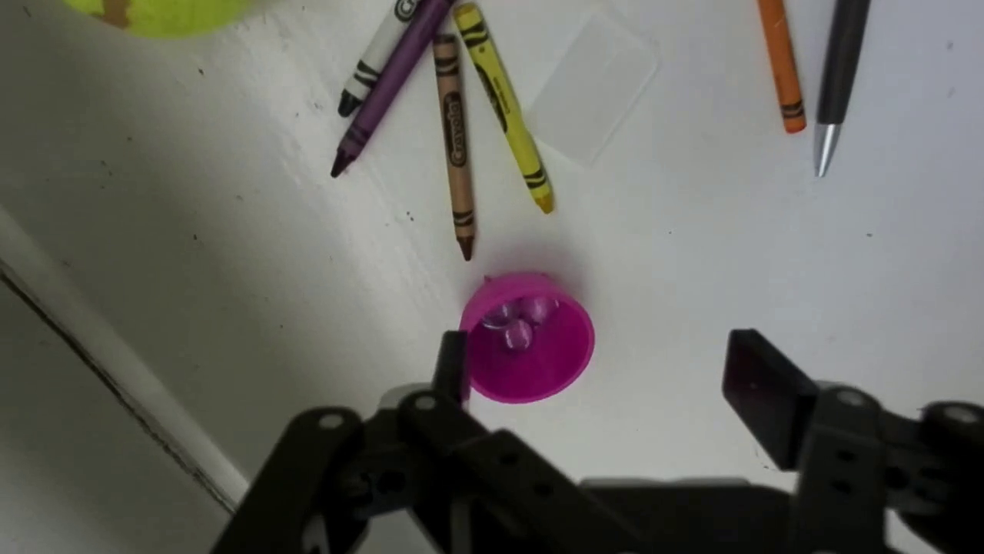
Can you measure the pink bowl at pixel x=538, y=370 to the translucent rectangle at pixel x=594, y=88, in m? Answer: approx. 0.124 meters
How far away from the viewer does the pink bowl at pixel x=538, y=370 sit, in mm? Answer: approx. 258 millimeters
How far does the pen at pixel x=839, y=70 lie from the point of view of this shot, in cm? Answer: approx. 22.8 centimeters
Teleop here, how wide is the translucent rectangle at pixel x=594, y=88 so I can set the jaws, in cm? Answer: approx. 3.6 centimeters
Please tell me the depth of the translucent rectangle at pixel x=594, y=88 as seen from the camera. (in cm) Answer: approx. 22.4 centimeters
